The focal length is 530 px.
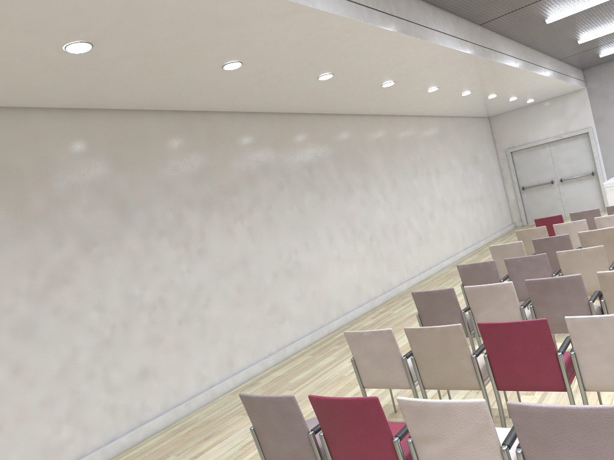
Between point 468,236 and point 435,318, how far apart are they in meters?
8.82

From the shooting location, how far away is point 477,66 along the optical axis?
8.26 m

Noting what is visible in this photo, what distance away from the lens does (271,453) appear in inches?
129

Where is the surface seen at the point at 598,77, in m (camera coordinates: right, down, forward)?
(7.94, -4.18, 14.51)

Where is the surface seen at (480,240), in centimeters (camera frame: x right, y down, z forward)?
(460, 27, 1409)

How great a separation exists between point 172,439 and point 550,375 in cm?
364

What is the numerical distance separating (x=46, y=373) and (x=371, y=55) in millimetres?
4784

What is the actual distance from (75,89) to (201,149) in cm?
208

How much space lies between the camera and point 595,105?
14.7 meters

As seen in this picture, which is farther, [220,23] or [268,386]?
[268,386]

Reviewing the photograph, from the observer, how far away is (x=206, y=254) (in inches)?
261

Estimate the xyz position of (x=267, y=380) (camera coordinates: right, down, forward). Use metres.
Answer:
(-0.48, 1.84, 6.52)

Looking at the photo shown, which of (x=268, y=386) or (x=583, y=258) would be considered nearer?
(x=583, y=258)

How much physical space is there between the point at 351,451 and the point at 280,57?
13.0 feet

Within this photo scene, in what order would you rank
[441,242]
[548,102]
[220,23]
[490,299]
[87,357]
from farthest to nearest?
[548,102] → [441,242] → [87,357] → [490,299] → [220,23]

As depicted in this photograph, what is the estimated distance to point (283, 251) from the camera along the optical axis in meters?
7.79

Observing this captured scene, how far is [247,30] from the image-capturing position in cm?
451

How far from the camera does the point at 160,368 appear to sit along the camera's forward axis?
19.2ft

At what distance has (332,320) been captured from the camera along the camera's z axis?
27.6 feet

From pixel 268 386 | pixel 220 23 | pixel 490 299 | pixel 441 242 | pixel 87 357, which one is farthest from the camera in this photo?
pixel 441 242

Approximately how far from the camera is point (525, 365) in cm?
347

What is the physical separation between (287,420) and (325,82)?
4.94m

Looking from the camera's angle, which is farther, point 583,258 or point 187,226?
point 187,226
